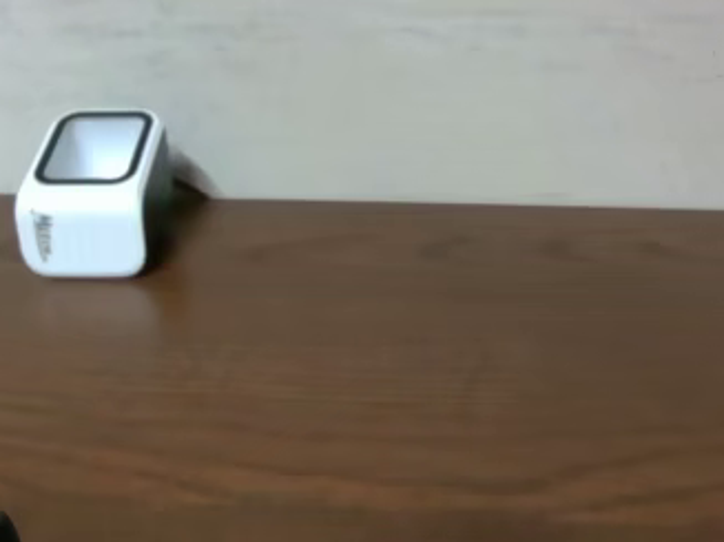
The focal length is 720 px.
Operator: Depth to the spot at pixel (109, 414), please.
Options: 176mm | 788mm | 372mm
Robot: 372mm
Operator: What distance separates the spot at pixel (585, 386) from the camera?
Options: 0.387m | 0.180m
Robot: 0.387m
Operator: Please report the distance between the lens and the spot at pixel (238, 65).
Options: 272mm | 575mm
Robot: 575mm
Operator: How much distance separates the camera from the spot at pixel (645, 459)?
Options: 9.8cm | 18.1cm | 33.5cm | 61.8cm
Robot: 33.5cm
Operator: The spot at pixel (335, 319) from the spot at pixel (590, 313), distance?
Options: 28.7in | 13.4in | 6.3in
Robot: 6.3in
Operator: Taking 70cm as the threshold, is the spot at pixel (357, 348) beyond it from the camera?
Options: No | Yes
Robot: No
